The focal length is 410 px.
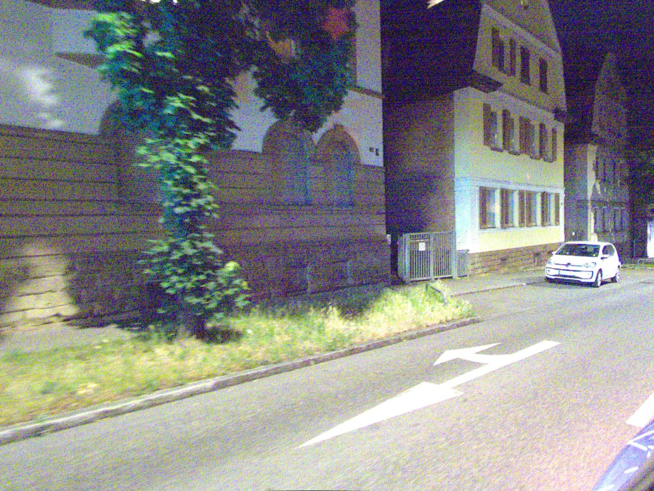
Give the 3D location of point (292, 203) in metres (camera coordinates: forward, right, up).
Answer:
(9.42, -0.81, 0.95)

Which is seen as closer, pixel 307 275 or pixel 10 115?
pixel 10 115

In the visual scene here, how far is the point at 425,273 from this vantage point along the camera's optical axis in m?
13.2

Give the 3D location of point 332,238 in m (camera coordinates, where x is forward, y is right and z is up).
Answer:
(10.35, 0.13, 0.17)

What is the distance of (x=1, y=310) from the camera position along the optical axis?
587 cm

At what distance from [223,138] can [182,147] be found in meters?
0.59

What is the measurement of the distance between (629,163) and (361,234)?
27.4 m

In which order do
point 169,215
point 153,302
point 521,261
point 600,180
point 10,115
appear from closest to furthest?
point 169,215, point 10,115, point 153,302, point 521,261, point 600,180

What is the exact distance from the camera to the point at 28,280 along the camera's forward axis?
609 centimetres

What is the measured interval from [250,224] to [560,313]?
6731mm

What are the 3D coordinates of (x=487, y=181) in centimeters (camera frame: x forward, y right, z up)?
(1556, 607, 232)

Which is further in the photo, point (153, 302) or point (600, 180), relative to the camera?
point (600, 180)

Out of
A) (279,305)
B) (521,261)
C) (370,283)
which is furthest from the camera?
(521,261)

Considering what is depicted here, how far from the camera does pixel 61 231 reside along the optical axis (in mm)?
6392

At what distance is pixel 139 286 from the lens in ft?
23.5

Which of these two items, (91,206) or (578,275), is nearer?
(91,206)

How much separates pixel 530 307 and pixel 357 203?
476 centimetres

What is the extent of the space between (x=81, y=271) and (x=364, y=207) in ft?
22.7

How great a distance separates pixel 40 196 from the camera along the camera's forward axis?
6.20 m

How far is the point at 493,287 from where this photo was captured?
12246mm

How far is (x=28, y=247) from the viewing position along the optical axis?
6.09m

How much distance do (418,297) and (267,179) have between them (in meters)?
4.15

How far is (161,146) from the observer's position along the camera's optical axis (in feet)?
15.4
